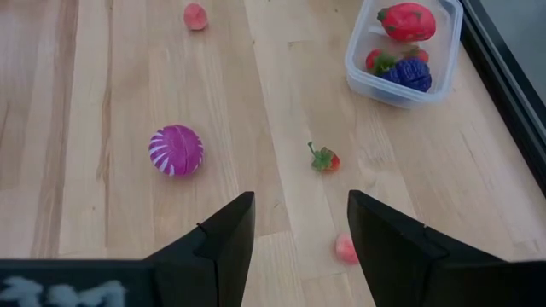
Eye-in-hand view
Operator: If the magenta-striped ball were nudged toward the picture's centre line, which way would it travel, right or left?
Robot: Right
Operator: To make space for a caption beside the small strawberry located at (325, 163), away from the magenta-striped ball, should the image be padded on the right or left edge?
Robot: Right
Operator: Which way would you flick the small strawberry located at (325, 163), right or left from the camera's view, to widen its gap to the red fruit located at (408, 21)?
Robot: Left
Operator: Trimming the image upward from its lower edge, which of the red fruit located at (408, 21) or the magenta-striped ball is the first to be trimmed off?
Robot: The magenta-striped ball
